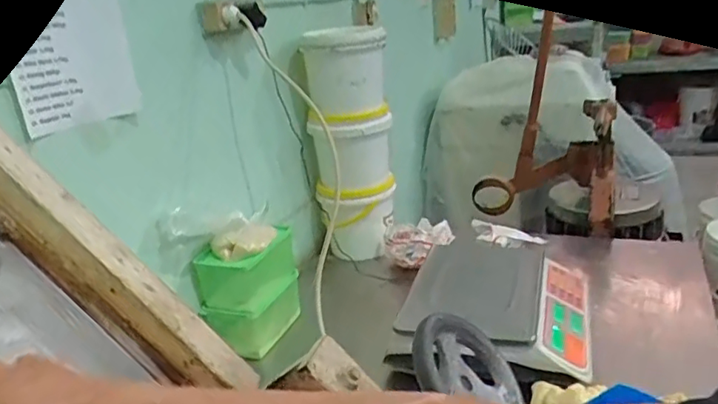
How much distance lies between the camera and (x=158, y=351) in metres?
0.580

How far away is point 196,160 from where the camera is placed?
108.7 cm

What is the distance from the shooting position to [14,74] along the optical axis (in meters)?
0.763

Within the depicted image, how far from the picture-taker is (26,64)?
2.555ft

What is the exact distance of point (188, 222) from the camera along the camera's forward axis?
3.569 ft

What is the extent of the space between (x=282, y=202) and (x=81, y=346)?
81.5cm

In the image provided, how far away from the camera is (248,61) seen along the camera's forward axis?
3.924 feet

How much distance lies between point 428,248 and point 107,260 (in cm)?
83.0

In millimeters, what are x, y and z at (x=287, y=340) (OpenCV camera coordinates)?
(-153, 297, 1241)

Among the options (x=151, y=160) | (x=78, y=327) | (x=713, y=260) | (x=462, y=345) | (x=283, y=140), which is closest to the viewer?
(x=462, y=345)

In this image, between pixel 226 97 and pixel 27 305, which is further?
pixel 226 97

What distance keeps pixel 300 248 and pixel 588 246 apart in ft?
2.247

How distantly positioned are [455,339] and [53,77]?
2.189 feet

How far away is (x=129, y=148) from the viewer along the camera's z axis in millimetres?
935

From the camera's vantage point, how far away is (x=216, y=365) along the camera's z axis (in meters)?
0.568

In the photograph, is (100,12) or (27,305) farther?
(100,12)

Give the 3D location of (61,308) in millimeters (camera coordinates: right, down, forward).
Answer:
(-299, 107, 582)

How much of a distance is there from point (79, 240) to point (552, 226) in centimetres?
123.0

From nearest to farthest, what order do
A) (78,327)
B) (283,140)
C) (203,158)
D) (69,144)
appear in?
(78,327) → (69,144) → (203,158) → (283,140)

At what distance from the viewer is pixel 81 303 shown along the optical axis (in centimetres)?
59.0

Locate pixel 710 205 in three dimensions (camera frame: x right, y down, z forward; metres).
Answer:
(1.378, 0.013, 2.268)

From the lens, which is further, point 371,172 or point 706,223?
point 706,223

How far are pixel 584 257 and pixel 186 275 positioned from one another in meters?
0.873
